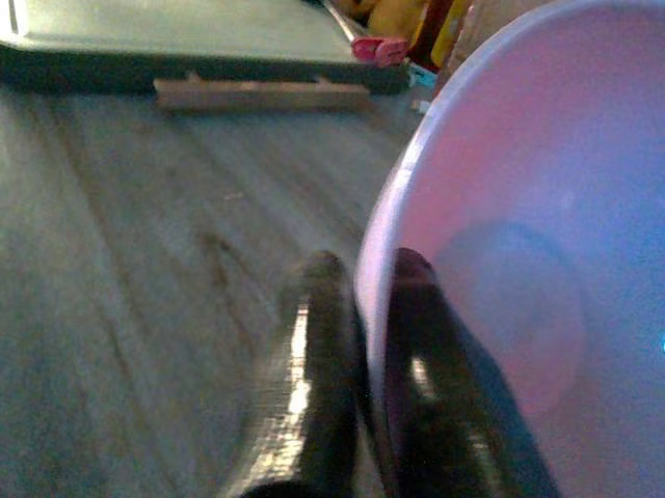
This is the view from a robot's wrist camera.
From where the picture was taken, the surface at <616, 329> is about 5.4 inches away.
In the real scene, the surface at <541, 211> and the surface at <623, 233> are separated by 1.1 inches, point to point.
From where the picture was taken, the surface at <532, 213> is about 5.2 inches away.
From the viewpoint of this photo, the surface at <623, 233> is 5.3 inches away.
The range from the camera to the surface at <541, 211> is 5.2 inches.
Relative to the camera, the surface at <581, 383> sits at a depth of 5.3 inches.
